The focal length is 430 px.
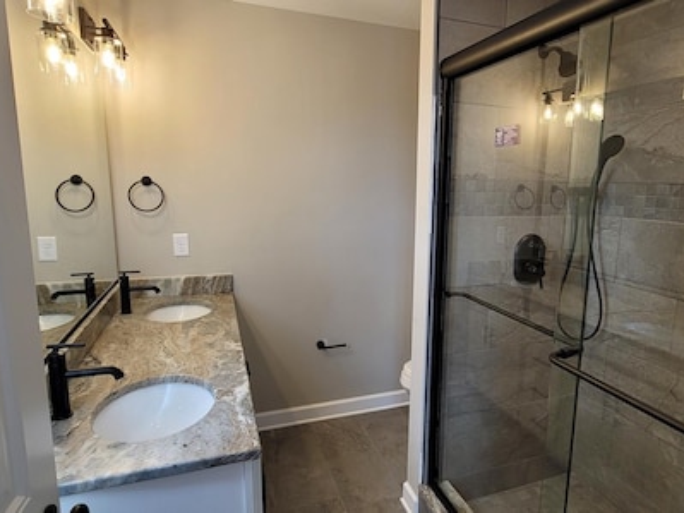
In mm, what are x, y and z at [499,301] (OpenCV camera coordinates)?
(803, 225, 2090)

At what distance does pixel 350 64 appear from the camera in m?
2.59

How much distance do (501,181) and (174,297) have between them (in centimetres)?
190

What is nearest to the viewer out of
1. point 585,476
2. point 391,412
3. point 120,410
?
point 120,410

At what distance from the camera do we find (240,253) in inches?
103

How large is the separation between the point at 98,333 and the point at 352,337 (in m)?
1.45

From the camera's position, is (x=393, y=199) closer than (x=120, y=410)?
No

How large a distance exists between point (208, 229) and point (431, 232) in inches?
54.3

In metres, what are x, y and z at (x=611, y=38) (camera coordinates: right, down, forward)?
(1.00, -0.81, 1.49)

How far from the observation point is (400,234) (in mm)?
2835

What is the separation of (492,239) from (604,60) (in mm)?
871

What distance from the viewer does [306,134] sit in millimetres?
2597

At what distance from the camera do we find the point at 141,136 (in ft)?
7.84

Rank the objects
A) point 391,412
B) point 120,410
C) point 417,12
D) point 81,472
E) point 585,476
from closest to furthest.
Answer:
point 81,472, point 120,410, point 585,476, point 417,12, point 391,412

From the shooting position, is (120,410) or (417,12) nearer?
(120,410)

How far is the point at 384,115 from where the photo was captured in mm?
2678

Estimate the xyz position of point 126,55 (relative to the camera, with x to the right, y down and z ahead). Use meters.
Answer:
(-1.06, -1.01, 2.27)

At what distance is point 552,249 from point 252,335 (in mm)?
1806

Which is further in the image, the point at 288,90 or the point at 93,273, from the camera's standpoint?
the point at 288,90

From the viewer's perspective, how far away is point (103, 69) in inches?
88.8

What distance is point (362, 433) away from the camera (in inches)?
106

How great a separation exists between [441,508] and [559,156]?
64.9 inches

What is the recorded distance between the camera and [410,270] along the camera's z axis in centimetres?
289
